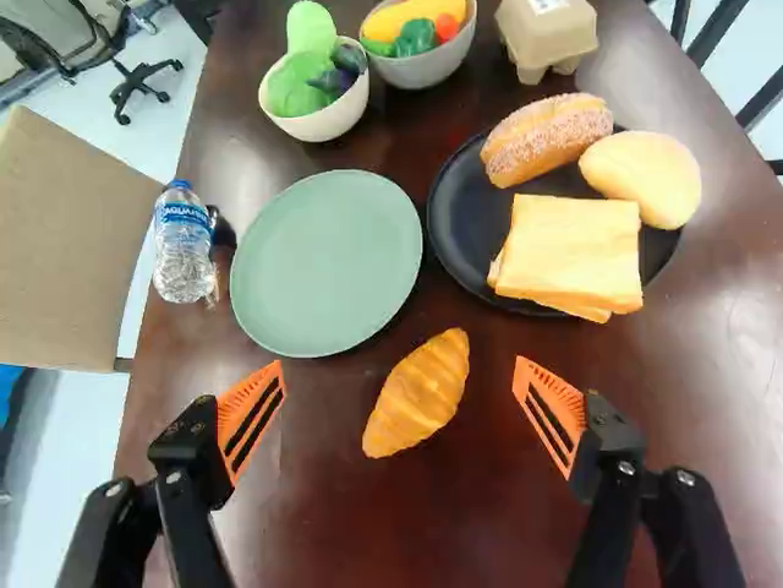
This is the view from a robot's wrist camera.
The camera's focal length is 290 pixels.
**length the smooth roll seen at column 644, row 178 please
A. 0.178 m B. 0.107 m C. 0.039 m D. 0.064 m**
B

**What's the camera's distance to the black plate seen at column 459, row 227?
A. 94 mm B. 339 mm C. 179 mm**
B

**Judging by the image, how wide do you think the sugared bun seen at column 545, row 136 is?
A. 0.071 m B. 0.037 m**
A

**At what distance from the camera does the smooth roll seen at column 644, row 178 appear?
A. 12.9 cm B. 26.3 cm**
B

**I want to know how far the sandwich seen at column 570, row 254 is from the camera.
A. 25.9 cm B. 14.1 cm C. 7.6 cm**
A

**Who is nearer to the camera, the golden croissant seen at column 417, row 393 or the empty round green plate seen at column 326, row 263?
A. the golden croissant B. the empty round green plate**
A

